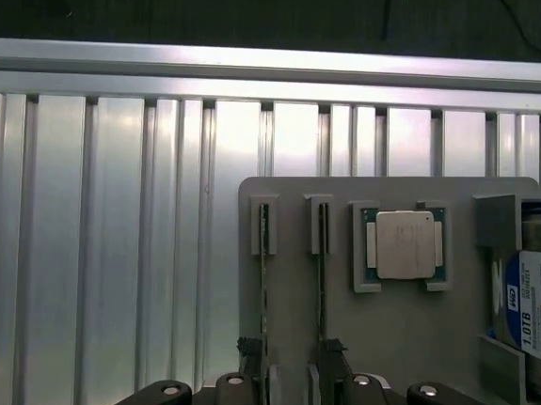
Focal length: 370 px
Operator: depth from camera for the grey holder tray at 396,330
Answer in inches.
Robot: 9.5 in.
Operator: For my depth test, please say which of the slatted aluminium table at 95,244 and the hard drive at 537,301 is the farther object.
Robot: The slatted aluminium table.
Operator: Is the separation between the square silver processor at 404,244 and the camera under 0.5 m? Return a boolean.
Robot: True
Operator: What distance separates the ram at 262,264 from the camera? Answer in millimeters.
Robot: 223 mm.
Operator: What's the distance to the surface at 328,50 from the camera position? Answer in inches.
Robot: 44.3 in.
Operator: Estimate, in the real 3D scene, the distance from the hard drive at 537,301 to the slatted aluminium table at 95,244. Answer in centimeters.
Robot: 27.1 cm.
